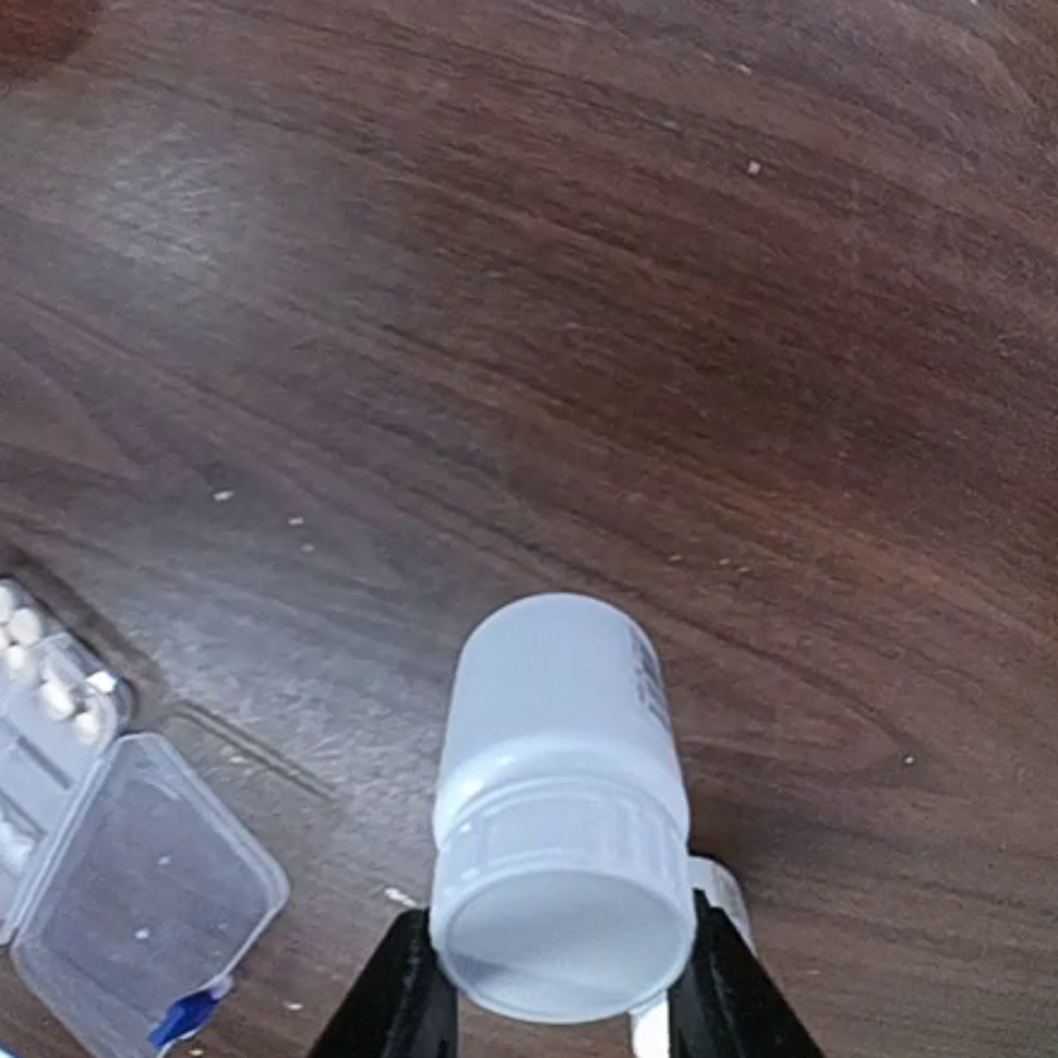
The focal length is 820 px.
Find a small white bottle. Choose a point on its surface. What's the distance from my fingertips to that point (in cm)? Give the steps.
Where the fingertips would meet: at (562, 945), depth ≈ 9.2 cm
Small white bottle: at (562, 893), depth ≈ 7.6 cm
Forward = object depth − fingertip depth = 7.6 − 9.2 = -1.6 cm
Right of the fingertips ≈ 0.0 cm
Down from the fingertips ≈ -1.6 cm
Straight-line distance = √(forward² + right² + down²) = √((-1.6)² + 0.0² + (-1.6)²) = 2.3 cm
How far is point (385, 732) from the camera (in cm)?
21.1
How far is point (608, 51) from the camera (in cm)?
18.8
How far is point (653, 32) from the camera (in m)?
0.186
